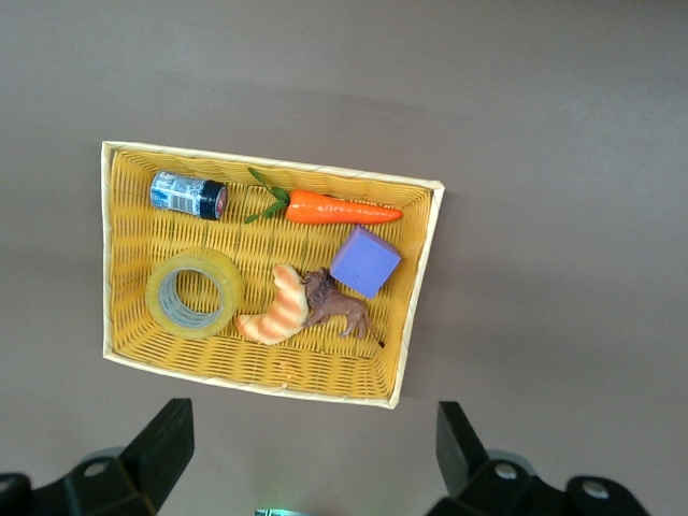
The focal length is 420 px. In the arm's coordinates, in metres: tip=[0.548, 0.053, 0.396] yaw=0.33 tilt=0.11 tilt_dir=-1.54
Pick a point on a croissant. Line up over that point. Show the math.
Croissant: pixel (273, 327)
Going straight down, the gripper lands at: (343, 247)
Offset right in the picture ~ -0.094 m
Offset up in the picture ~ -0.111 m
Picture right, in the arm's axes = (cos(yaw), sin(yaw)) = (cos(0.33), sin(0.33)) = (0.946, 0.324)
Picture up, in the arm's axes = (-sin(yaw), cos(yaw)) = (-0.324, 0.946)
Move = offset right * picture right + offset up * picture up = -0.094 * (0.946, 0.324) + (-0.111) * (-0.324, 0.946) = (-0.053, -0.135) m
Target = tip + move = (0.548, 0.053) + (-0.053, -0.135) = (0.495, -0.082) m
Length of the move = sqrt((-0.053)**2 + (-0.135)**2) = 0.145 m
Lined up to begin with (within 0.02 m)? 0.145 >= 0.02, so no
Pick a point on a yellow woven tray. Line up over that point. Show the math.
Yellow woven tray: pixel (320, 366)
Going straight down, the gripper lands at: (343, 247)
Offset right in the picture ~ -0.034 m
Offset up in the picture ~ -0.170 m
Picture right, in the arm's axes = (cos(yaw), sin(yaw)) = (cos(0.33), sin(0.33)) = (0.946, 0.324)
Picture up, in the arm's axes = (-sin(yaw), cos(yaw)) = (-0.324, 0.946)
Move = offset right * picture right + offset up * picture up = -0.034 * (0.946, 0.324) + (-0.170) * (-0.324, 0.946) = (0.023, -0.172) m
Target = tip + move = (0.548, 0.053) + (0.023, -0.172) = (0.571, -0.119) m
Length of the move = sqrt(0.023**2 + (-0.172)**2) = 0.174 m
Lined up to begin with (within 0.02 m)? 0.174 >= 0.02, so no
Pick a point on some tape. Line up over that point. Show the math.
Tape: pixel (187, 323)
Going straight down, the gripper lands at: (343, 247)
Offset right in the picture ~ -0.206 m
Offset up in the picture ~ -0.104 m
Picture right, in the arm's axes = (cos(yaw), sin(yaw)) = (cos(0.33), sin(0.33)) = (0.946, 0.324)
Picture up, in the arm's axes = (-sin(yaw), cos(yaw)) = (-0.324, 0.946)
Move = offset right * picture right + offset up * picture up = -0.206 * (0.946, 0.324) + (-0.104) * (-0.324, 0.946) = (-0.161, -0.165) m
Target = tip + move = (0.548, 0.053) + (-0.161, -0.165) = (0.387, -0.112) m
Length of the move = sqrt((-0.161)**2 + (-0.165)**2) = 0.231 m
Lined up to begin with (within 0.02 m)? 0.231 >= 0.02, so no
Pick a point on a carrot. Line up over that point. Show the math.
Carrot: pixel (306, 206)
Going straight down, the gripper lands at: (343, 247)
Offset right in the picture ~ -0.045 m
Offset up in the picture ~ 0.046 m
Picture right, in the arm's axes = (cos(yaw), sin(yaw)) = (cos(0.33), sin(0.33)) = (0.946, 0.324)
Picture up, in the arm's axes = (-sin(yaw), cos(yaw)) = (-0.324, 0.946)
Move = offset right * picture right + offset up * picture up = -0.045 * (0.946, 0.324) + 0.046 * (-0.324, 0.946) = (-0.057, 0.029) m
Target = tip + move = (0.548, 0.053) + (-0.057, 0.029) = (0.491, 0.082) m
Length of the move = sqrt((-0.057)**2 + 0.029**2) = 0.064 m
Lined up to begin with (within 0.02 m)? 0.064 >= 0.02, so no
